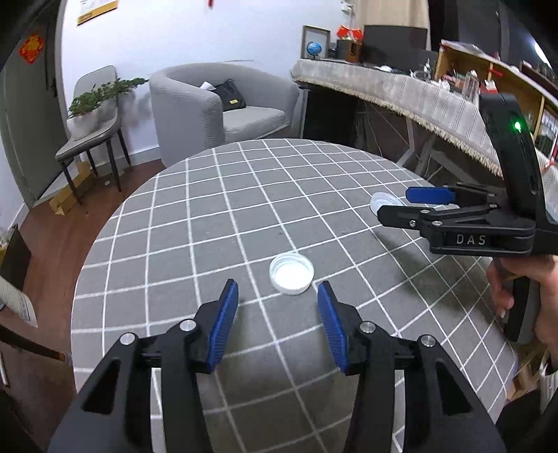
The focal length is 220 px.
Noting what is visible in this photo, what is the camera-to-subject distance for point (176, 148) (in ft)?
2.845

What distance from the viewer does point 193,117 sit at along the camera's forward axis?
68.0 cm

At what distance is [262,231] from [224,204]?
0.054 m

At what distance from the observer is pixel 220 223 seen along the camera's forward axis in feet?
0.621

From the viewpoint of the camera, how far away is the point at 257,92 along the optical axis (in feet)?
3.553

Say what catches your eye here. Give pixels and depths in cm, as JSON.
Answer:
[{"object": "grey checked tablecloth", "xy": [209, 216], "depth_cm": 19.6}]

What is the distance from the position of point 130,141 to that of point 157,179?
143.1cm

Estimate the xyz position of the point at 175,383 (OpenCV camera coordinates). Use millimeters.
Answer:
(-31, 46, 47)

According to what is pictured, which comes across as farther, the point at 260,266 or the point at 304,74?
the point at 304,74

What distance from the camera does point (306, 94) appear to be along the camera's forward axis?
121.7 cm

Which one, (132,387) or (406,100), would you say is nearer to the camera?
(132,387)

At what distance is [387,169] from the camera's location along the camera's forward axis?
298mm

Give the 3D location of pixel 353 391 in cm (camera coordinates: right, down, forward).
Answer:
(4.5, 9.7, 9.6)

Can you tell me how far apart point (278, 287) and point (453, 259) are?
19.2cm

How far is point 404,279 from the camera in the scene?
15.5 centimetres

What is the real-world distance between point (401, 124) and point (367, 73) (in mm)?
477

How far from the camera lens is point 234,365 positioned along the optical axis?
0.107 m

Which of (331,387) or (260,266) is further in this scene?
(260,266)
